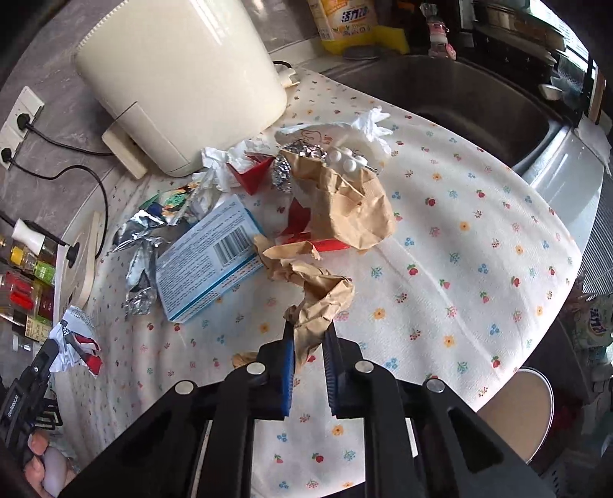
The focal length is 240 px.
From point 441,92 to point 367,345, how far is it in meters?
0.510

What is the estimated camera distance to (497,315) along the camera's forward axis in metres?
0.113

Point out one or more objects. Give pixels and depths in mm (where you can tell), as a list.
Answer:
- steel sink (460, 99): 316 mm
- crumpled brown paper strip (318, 295): 112 mm
- round bin (517, 406)
- brown paper bag (352, 207): 120 mm
- blue-and-white carton (206, 261): 171 mm

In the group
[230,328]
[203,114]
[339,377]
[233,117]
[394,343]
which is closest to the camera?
[339,377]

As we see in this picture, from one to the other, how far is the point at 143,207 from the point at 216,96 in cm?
13.7

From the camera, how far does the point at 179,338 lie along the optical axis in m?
0.178

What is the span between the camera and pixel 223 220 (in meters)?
0.181

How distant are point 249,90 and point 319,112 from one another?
8.7cm

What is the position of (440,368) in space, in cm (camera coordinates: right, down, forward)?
(8.2, 6.5, 11.6)

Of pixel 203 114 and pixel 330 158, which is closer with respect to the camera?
pixel 330 158

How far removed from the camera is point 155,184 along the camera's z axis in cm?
28.9

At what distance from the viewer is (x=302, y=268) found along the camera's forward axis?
113mm

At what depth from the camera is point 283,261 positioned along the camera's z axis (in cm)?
11.7

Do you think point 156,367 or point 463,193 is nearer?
point 463,193

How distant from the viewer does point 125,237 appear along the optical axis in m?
0.159

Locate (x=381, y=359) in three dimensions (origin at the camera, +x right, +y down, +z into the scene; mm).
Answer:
(46, 59, 131)

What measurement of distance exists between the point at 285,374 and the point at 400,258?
114 millimetres

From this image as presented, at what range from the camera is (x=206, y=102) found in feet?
0.623
